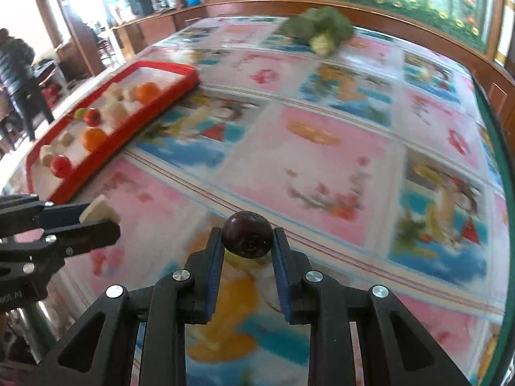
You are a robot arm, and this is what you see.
- Would a 4 cm slot accommodate the dark plum at (247, 238) widthwise? (Y/N)
- Y
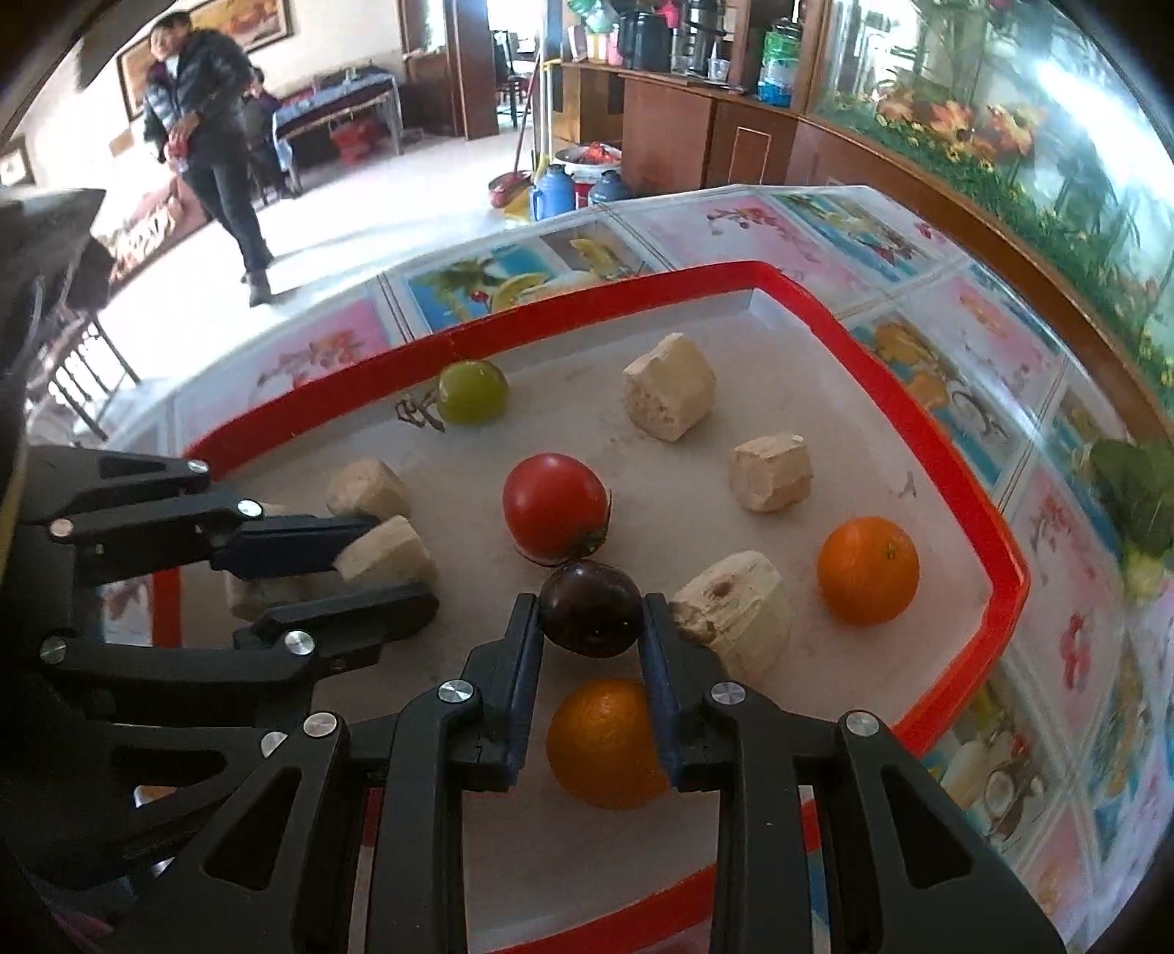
- Would a 6 cm slot accommodate the green grape at (474, 391) widthwise? (Y/N)
- Y
